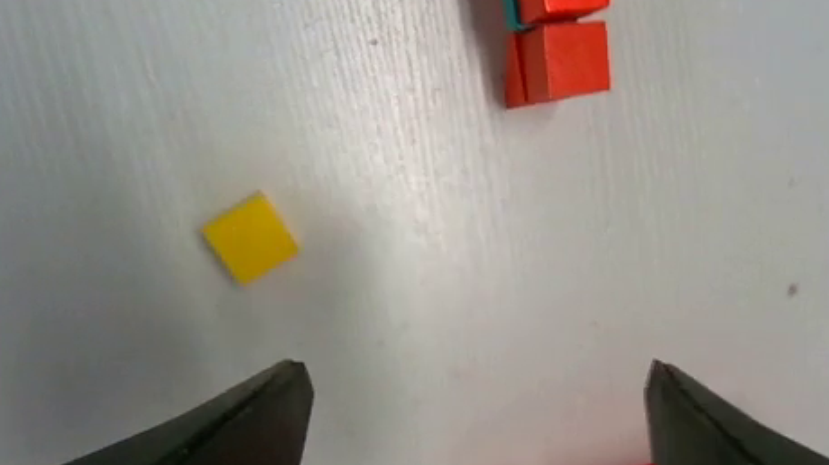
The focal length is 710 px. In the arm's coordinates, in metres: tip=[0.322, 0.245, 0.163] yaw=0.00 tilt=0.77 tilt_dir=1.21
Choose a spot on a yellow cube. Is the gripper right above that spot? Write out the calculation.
Yellow cube: pixel (247, 237)
Where the gripper would land: (371, 277)
Error right in the image: about -0.047 m
Error up in the image: about 0.020 m
Image right, in the arm's axes = (cos(yaw), sin(yaw)) = (cos(0.00), sin(0.00)) = (1.000, 0.000)
Image up, in the arm's axes = (-sin(yaw), cos(yaw)) = (0.000, 1.000)
Move = error right * image right + error up * image up = -0.047 * (1.000, 0.000) + 0.020 * (0.000, 1.000) = (-0.047, 0.020) m
Target = tip + move = (0.322, 0.245) + (-0.047, 0.020) = (0.275, 0.265) m
Length of the move = sqrt((-0.047)^2 + 0.020^2) = 0.051 m
Lined up (within 0.02 m)? 0.051 >= 0.02, so no
